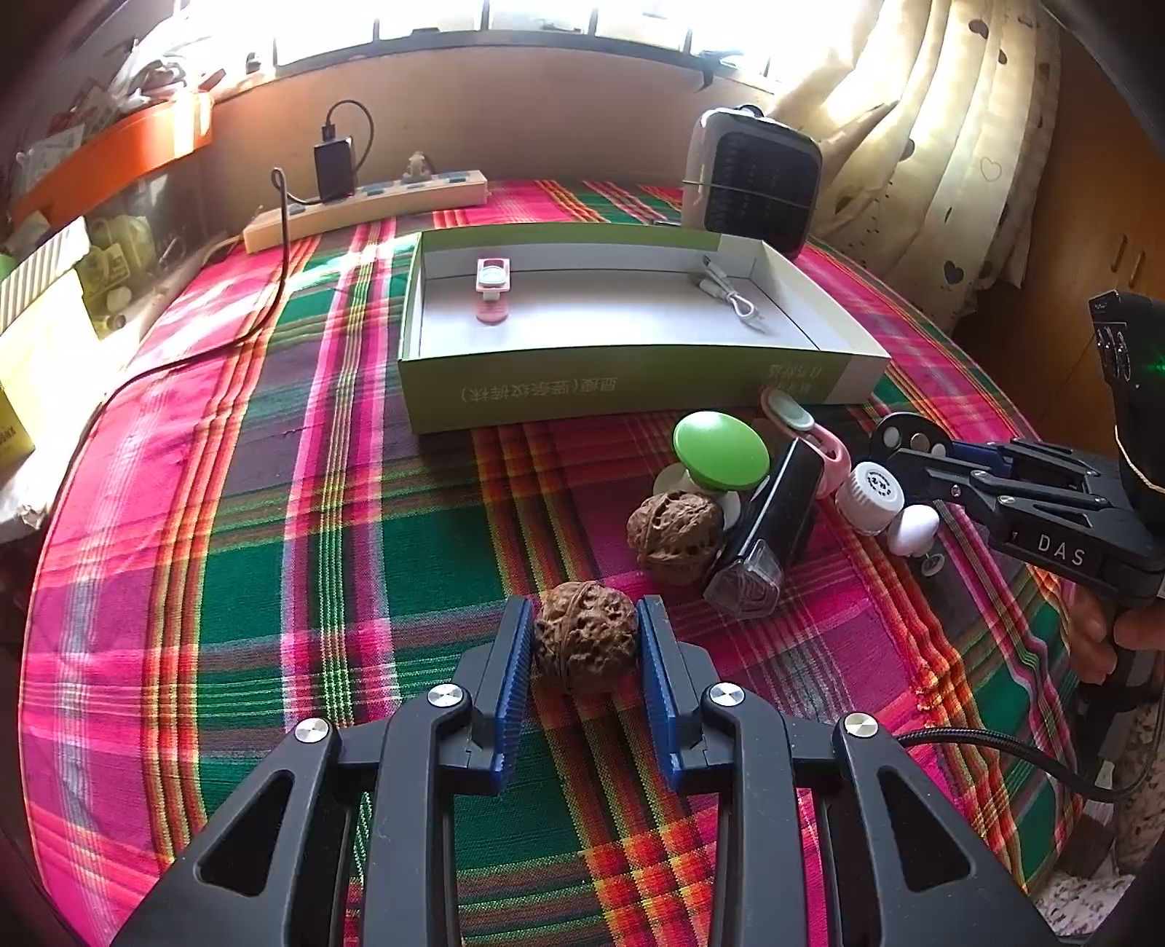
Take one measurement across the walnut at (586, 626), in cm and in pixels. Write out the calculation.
Actual span ≈ 3.0 cm
Edge pixels: (586, 580), (586, 695)
Span in pixels = 695 - 580 = 115 px
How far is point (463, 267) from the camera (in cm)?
24.9
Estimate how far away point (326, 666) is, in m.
0.112
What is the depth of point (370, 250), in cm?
28.9
